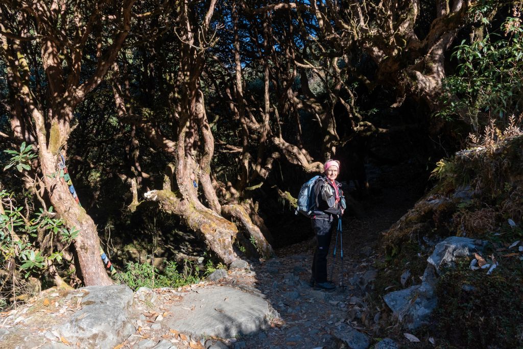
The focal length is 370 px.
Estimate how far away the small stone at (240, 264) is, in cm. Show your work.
Edge pixels: (229, 265), (249, 265)
Real span ≈ 36.9 cm
Apparent span = 249 − 229 = 20 px
Distance = focal length × real span ÷ apparent span = 370 × 36.9 ÷ 20 = 682.6 cm
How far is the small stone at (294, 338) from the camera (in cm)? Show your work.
Edge pixels: (285, 338), (302, 338)
Real span ≈ 18.7 cm
Apparent span = 302 − 285 = 17 px
Distance = focal length × real span ÷ apparent span = 370 × 18.7 ÷ 17 = 407.0 cm
